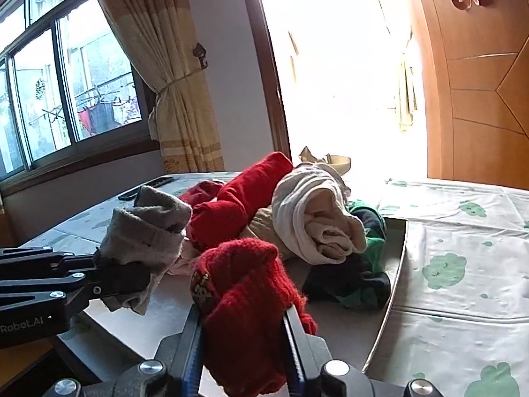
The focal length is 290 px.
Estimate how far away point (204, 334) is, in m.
0.102
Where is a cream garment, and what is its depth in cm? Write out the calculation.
Pixel: (313, 223)
Edges: (277, 233), (344, 202)
Size in the image = √((344 - 277)² + (233 - 202)²) = 74 px
True size ≈ 5.8 cm
Depth = focal length × true size / size in the image = 290 × 5.8 / 74 = 22.7 cm
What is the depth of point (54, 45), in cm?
124.8
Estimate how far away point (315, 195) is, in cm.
21.0
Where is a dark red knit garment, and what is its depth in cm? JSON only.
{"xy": [243, 291], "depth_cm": 10.5}
